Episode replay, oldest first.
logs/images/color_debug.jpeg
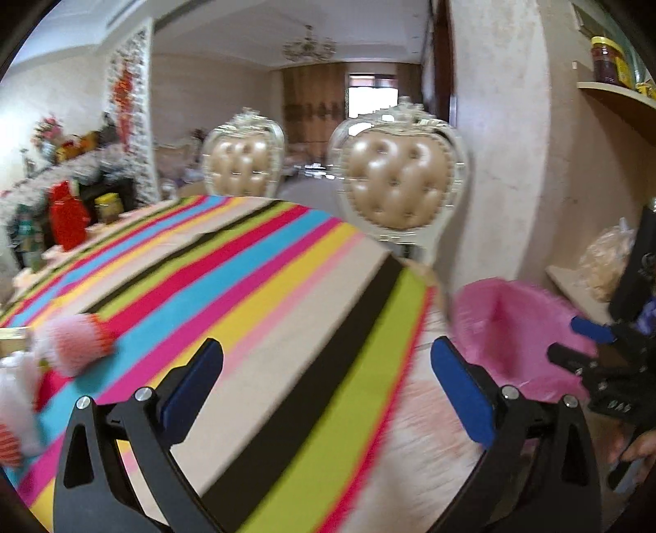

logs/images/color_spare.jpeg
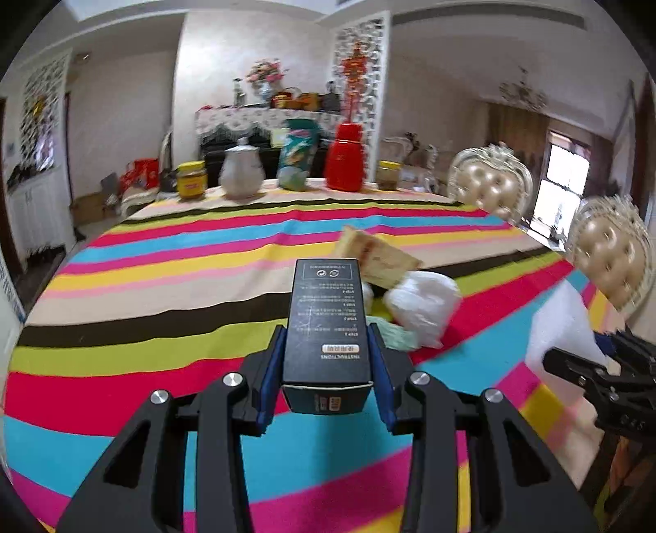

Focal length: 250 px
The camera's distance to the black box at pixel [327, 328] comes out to 0.11 m.
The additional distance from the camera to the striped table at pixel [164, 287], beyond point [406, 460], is 0.15 m.
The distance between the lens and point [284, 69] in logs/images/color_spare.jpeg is 2.06 m.
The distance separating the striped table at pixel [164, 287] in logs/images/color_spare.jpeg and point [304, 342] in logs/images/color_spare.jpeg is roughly 0.27 m.
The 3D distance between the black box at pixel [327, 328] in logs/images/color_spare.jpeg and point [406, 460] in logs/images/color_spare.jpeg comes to 0.13 m.
